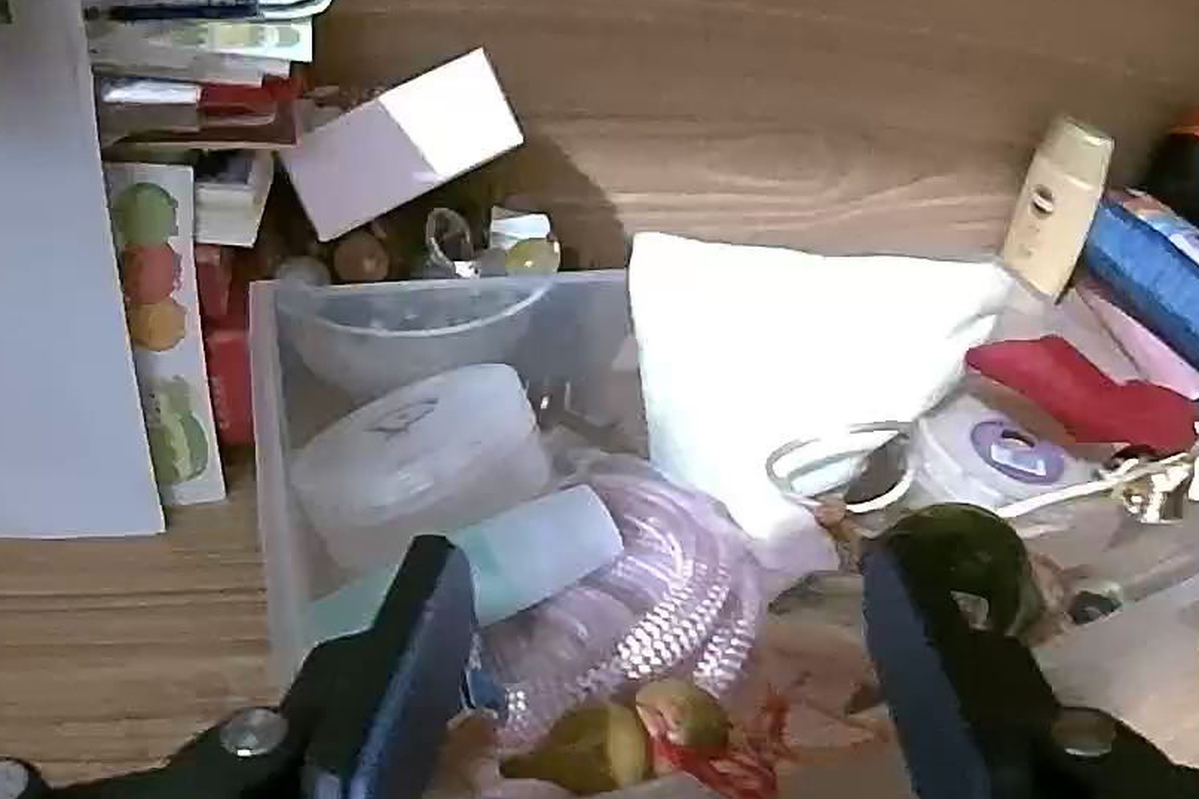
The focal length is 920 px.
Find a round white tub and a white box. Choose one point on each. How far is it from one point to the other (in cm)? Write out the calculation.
Round white tub: at (421, 450), depth ≈ 20.1 cm
White box: at (404, 135), depth ≈ 26.5 cm
Offset across the image ≈ 8.9 cm
Depth offset = 26.5 - 20.1 = 6.4 cm
Straight-line distance = √(offset across the image² + depth offset²) = √(8.9² + 6.4²) = 11.0 cm
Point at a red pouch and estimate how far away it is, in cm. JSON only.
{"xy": [1079, 389], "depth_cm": 21.5}
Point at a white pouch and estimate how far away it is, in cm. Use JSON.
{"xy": [792, 361], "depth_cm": 23.5}
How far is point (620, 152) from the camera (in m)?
0.374
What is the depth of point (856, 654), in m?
0.153
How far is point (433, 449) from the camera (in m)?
0.202
